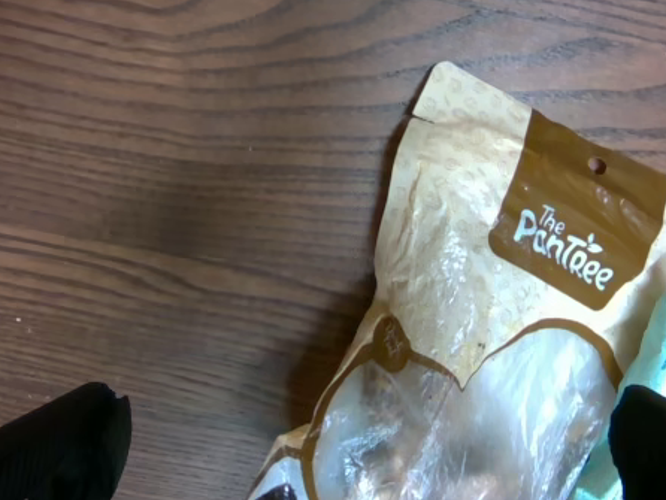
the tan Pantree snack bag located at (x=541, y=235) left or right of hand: right
